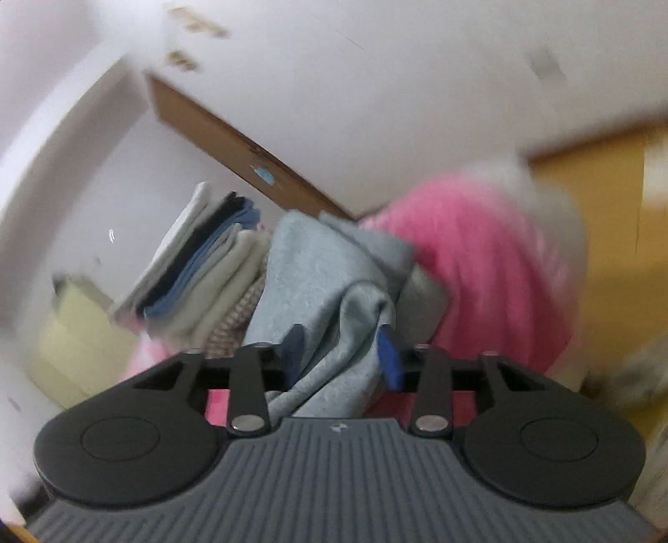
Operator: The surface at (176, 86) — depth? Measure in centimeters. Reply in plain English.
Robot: Seen from the camera, the surface at (176, 86) lies at a depth of 175.4 centimeters.
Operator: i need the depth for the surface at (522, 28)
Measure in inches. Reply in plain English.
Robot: The surface at (522, 28) sits 19.8 inches from the camera.
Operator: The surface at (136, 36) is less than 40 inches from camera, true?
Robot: No.
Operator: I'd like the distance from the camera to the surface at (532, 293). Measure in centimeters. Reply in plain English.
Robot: Relative to the camera, the surface at (532, 293) sits at a depth of 20.6 centimeters.
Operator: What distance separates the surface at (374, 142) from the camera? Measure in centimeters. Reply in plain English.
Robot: The surface at (374, 142) has a depth from the camera of 126.0 centimeters.
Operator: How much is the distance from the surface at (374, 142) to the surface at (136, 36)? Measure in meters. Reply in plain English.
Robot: A straight line from the surface at (374, 142) to the surface at (136, 36) would be 1.858 meters long.
